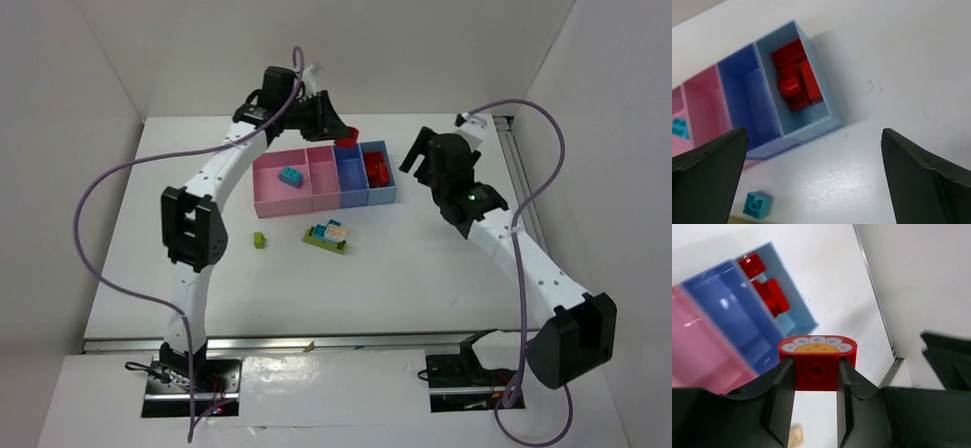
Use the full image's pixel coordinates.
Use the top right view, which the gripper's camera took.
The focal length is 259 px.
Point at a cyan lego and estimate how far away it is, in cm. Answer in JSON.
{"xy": [757, 203], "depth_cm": 39.1}
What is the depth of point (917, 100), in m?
0.370
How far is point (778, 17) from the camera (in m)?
0.490
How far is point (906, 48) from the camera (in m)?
0.394
